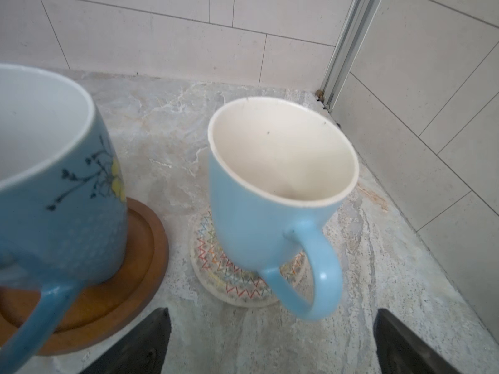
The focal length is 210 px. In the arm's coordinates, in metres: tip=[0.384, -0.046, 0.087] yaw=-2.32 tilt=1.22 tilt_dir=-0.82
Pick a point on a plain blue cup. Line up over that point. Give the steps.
Plain blue cup: at (253, 210)
Spot straight below the gripper: (245, 353)
Error right in the image: about -0.010 m (as if seen from straight overhead; perspective puts the point's pixel right of the landing spot)
Error up in the image: about 0.037 m
Image right, in the arm's axes = (cos(yaw), sin(yaw)) = (cos(-2.32), sin(-2.32)) = (-0.681, -0.732)
Image up, in the arm's axes = (-sin(yaw), cos(yaw)) = (0.732, -0.681)
Move = error right * image right + error up * image up = -0.010 * (-0.681, -0.732) + 0.037 * (0.732, -0.681) = (0.034, -0.018) m
New position = tip + move = (0.384, -0.046) + (0.034, -0.018) = (0.418, -0.064) m
Length of the move = sqrt(0.034^2 + (-0.018)^2) = 0.038 m
Already lined up (within 0.02 m)? 0.038 >= 0.02, so no
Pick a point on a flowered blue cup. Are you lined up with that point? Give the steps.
Flowered blue cup: at (59, 210)
Spot straight below the gripper: (245, 353)
Error right in the image: about -0.085 m
Error up in the image: about 0.027 m
Image right, in the arm's axes = (cos(yaw), sin(yaw)) = (cos(-2.32), sin(-2.32)) = (-0.681, -0.732)
Image up, in the arm's axes = (-sin(yaw), cos(yaw)) = (0.732, -0.681)
Move = error right * image right + error up * image up = -0.085 * (-0.681, -0.732) + 0.027 * (0.732, -0.681) = (0.078, 0.044) m
New position = tip + move = (0.384, -0.046) + (0.078, 0.044) = (0.462, -0.002) m
Length of the move = sqrt(0.078^2 + 0.044^2) = 0.090 m
Lined up (within 0.02 m)? 0.090 >= 0.02, so no
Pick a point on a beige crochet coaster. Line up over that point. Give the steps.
Beige crochet coaster: at (211, 262)
Spot straight below the gripper: (245, 353)
Error right in the image: about -0.033 m
Error up in the image: about 0.058 m
Image right, in the arm's axes = (cos(yaw), sin(yaw)) = (cos(-2.32), sin(-2.32)) = (-0.681, -0.732)
Image up, in the arm's axes = (-sin(yaw), cos(yaw)) = (0.732, -0.681)
Move = error right * image right + error up * image up = -0.033 * (-0.681, -0.732) + 0.058 * (0.732, -0.681) = (0.065, -0.015) m
New position = tip + move = (0.384, -0.046) + (0.065, -0.015) = (0.449, -0.061) m
Length of the move = sqrt(0.065^2 + (-0.015)^2) = 0.067 m
Already lined up (within 0.02 m)? 0.067 >= 0.02, so no
